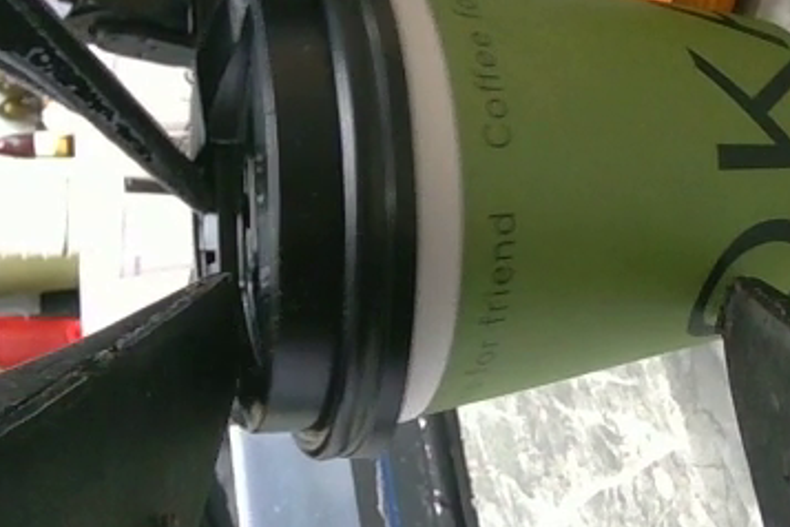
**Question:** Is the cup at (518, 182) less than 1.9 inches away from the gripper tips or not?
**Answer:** yep

